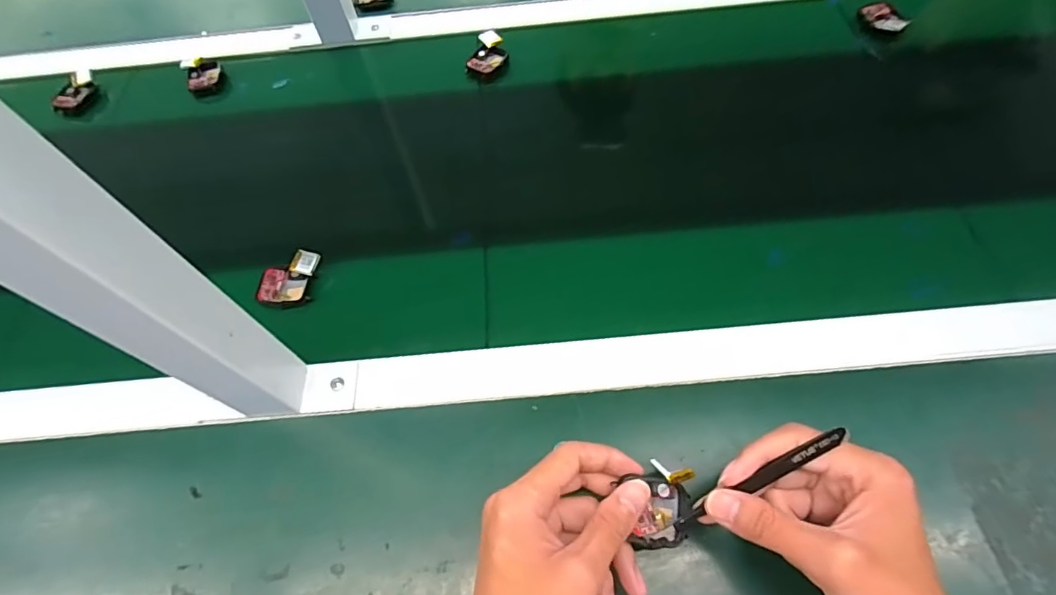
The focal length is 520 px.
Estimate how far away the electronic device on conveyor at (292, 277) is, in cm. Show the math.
Edge pixels: (257, 301), (320, 254)
True size across the view: about 6.6 cm
Size in the image = sqrt((320 - 257)^2 + (301 - 254)^2) = 79 px
Depth = focal length * true size / size in the image = 520 * 6.6 / 79 = 43.4 cm
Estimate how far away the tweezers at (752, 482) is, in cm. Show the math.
Edge pixels: (673, 526), (847, 430)
True size across the view: about 11.0 cm
Size in the image = sqrt((847 - 673)^2 + (526 - 430)^2) = 199 px
Depth = focal length * true size / size in the image = 520 * 11.0 / 199 = 28.7 cm
